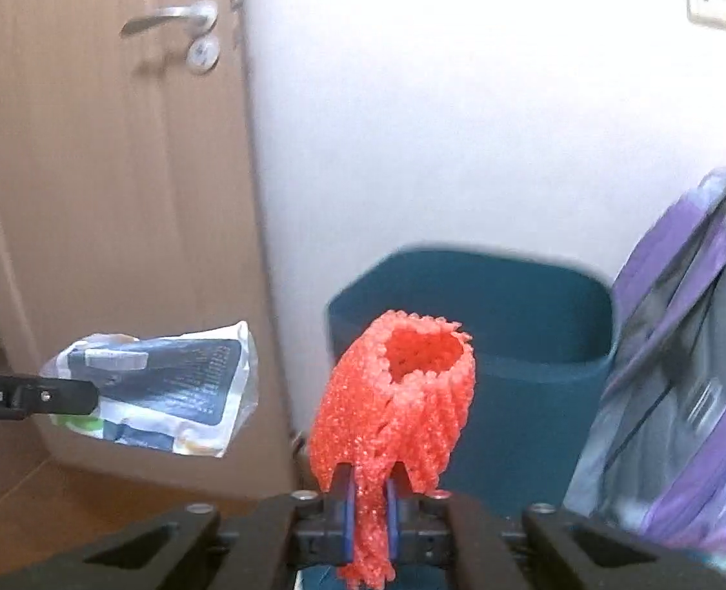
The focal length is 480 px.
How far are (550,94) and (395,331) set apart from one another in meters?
0.589

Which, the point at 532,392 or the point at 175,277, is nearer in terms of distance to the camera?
the point at 532,392

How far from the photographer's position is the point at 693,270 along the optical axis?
15.88 inches

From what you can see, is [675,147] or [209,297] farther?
[209,297]

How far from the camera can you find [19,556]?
81.4 centimetres

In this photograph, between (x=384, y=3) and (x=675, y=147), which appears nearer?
(x=675, y=147)

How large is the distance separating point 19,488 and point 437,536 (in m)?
1.462

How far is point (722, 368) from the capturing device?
0.335 metres

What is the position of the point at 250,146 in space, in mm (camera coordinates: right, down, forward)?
(-180, -242, 732)

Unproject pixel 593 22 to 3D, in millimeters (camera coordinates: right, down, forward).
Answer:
(300, -379, 514)

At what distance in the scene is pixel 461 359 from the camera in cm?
13.0

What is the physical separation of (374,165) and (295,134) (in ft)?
0.488

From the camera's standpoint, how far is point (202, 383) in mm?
231

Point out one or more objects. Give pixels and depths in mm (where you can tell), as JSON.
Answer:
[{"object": "red foam net sleeve", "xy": [395, 400]}, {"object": "bin", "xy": [512, 323], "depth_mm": 491}, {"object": "beige door", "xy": [105, 213], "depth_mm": 784}]

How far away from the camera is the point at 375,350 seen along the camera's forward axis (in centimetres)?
13.0

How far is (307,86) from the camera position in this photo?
0.720 metres

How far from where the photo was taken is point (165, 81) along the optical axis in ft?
2.192

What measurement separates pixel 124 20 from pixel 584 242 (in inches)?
31.87
